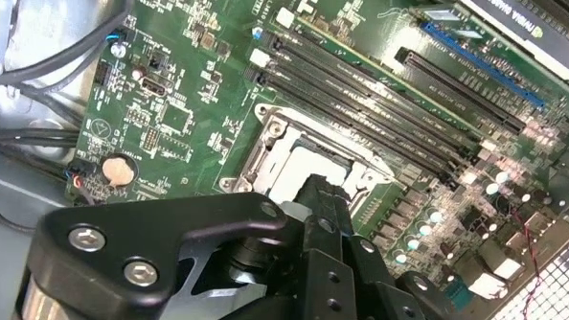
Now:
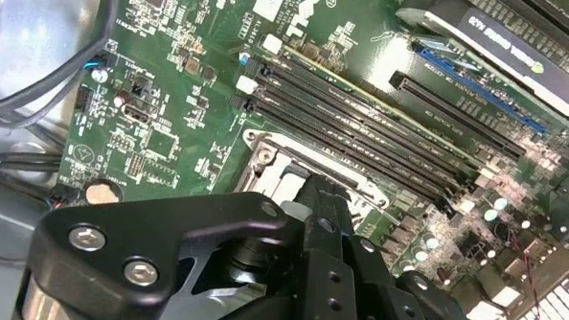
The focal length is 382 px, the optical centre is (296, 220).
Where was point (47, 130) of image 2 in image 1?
[66, 107]
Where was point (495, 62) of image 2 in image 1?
[497, 27]
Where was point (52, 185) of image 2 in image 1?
[68, 161]
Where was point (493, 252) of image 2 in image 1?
[495, 226]
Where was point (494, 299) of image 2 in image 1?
[496, 271]
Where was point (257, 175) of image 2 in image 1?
[267, 149]
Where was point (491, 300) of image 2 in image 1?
[493, 272]
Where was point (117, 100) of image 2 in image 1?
[135, 73]
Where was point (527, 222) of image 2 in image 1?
[527, 196]
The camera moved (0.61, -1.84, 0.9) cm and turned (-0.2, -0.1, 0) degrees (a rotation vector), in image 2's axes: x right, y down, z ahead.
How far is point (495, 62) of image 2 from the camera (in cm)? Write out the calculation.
Match in image 1: (497, 27)
Lens distortion: small
With the camera's turn undone = (497, 27) rotated by (0.2, 0.1, 0) degrees = (498, 25)
Shift in y = 25 - 62 = -37 px
Pixels from centre = 25 - 220 = -195 px
Depth = (focal length * move down - pixels from centre * move ahead) / shift = (382 * (-1.84) - (-195) * 0.9) / (-37) = (-702.88 - (-175.5)) / (-37) = -527.38 / (-37) = 14.3 cm
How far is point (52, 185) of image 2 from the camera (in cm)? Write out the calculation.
Match in image 1: (68, 161)
Lens distortion: small
With the camera's turn undone = (68, 161) rotated by (0.2, 0.1, 0) degrees = (69, 160)
Shift in y = 160 - 185 = -25 px
Pixels from centre = 160 - 220 = -60 px
Depth = (focal length * move down - pixels from centre * move ahead) / shift = (382 * (-1.84) - (-60) * 0.9) / (-25) = (-702.88 - (-54)) / (-25) = -648.88 / (-25) = 26.0 cm
